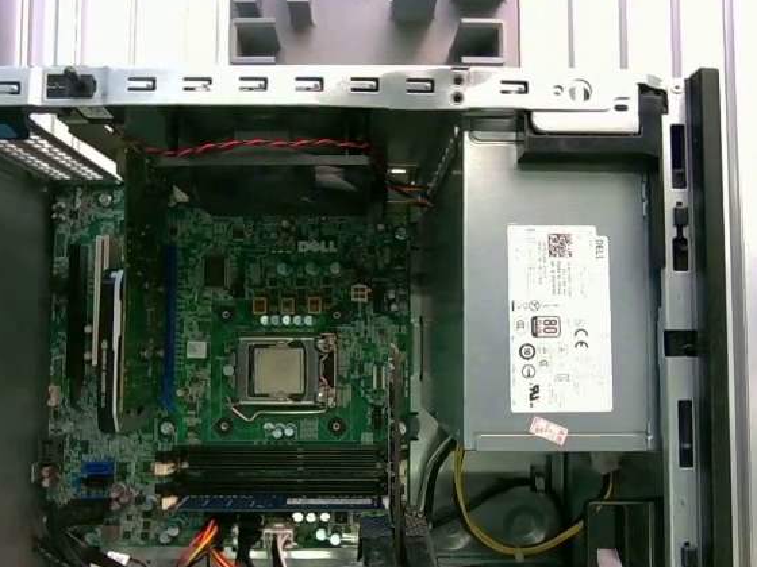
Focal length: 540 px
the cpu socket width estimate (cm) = 4.5
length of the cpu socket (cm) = 6.4
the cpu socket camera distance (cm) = 35.6
